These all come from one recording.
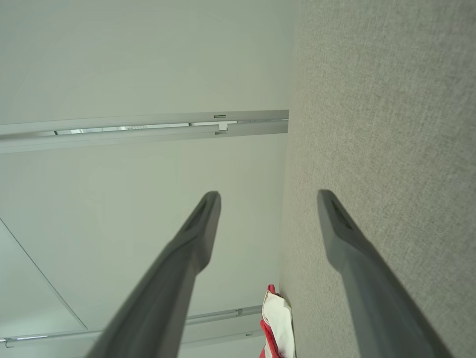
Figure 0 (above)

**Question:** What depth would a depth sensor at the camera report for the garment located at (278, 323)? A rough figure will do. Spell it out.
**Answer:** forty-eight centimetres

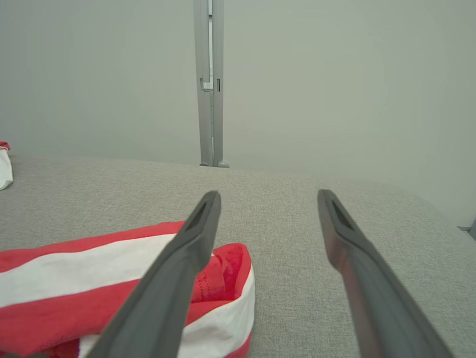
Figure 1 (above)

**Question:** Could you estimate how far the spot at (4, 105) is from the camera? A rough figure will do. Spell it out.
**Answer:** seventy-six centimetres

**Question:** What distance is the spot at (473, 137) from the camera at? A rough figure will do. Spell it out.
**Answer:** sixty-five centimetres

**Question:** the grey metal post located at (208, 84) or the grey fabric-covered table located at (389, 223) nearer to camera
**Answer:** the grey fabric-covered table

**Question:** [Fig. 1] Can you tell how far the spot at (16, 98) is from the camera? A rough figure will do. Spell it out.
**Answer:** seventy-five centimetres

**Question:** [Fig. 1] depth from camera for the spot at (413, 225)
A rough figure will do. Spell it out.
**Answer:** thirty-four centimetres

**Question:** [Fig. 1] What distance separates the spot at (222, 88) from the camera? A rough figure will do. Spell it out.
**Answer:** sixty-nine centimetres

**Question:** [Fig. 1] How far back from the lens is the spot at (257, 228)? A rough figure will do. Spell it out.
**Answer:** thirty-one centimetres

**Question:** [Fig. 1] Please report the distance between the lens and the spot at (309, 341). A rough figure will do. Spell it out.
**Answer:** twenty centimetres

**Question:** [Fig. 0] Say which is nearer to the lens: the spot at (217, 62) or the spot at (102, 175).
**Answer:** the spot at (217, 62)

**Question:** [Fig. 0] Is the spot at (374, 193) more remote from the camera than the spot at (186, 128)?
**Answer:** no

